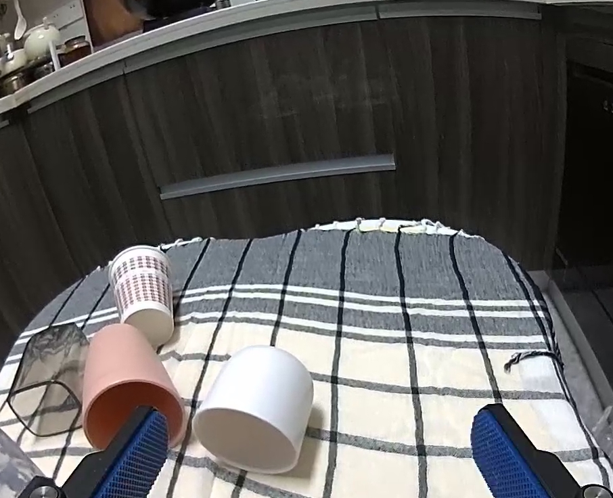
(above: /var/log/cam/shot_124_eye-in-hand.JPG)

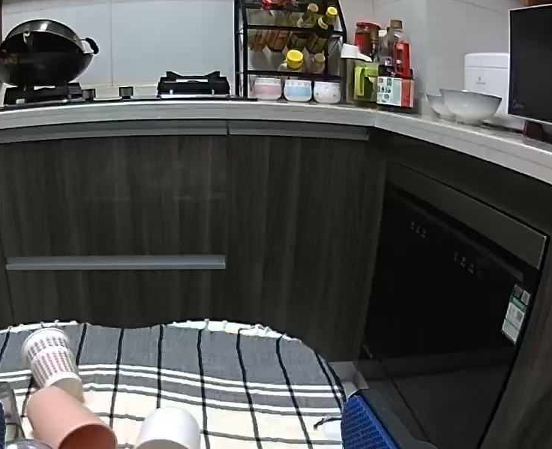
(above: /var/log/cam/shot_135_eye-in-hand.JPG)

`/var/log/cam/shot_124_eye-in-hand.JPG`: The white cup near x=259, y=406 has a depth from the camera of 21.9 cm.
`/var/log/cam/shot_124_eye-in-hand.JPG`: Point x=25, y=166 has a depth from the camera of 98.5 cm.
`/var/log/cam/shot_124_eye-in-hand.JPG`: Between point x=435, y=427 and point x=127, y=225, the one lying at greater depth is point x=127, y=225.
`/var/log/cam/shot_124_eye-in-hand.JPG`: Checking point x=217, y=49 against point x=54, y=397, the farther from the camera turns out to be point x=217, y=49.
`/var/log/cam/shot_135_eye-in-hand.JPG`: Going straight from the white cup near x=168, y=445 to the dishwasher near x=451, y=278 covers 65.7 cm.
